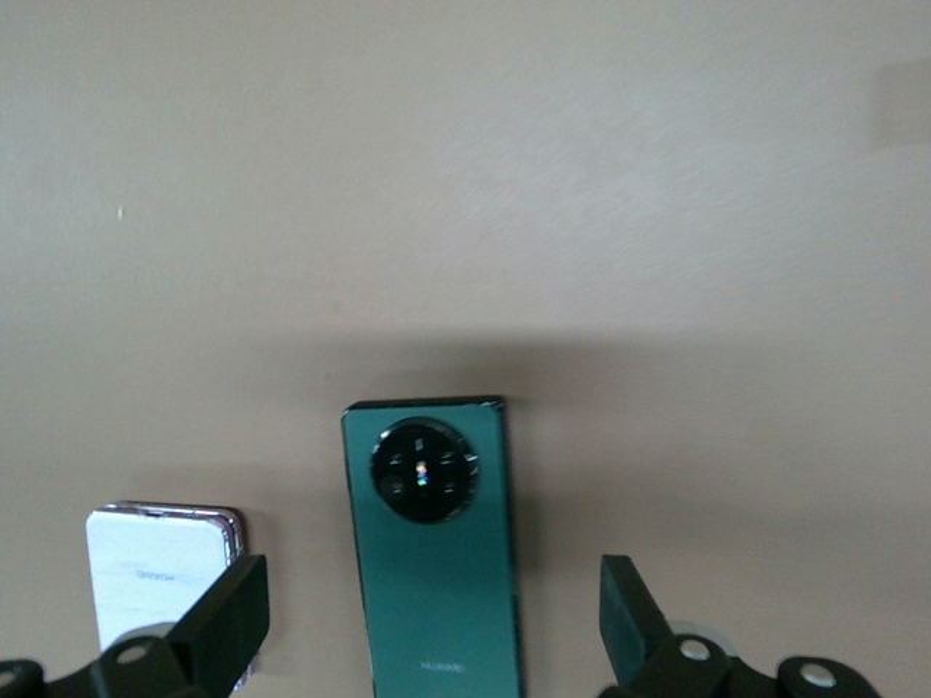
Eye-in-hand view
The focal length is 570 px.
### The green phone at (431, 560) — depth?
about 249 millimetres

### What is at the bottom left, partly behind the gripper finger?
It is a whitish phone.

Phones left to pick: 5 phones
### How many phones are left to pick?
5 phones

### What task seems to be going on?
Picking up a phone

### Could you estimate how far the pale lilac-white phone at (160, 566) is from the fingertips of the gripper?
about 171 millimetres

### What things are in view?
Two phones and two black gripper fingers are in view on a plain beige surface.

### Relative to my fingertips, how far to the side is the green phone at (431, 560)?
7 millimetres left

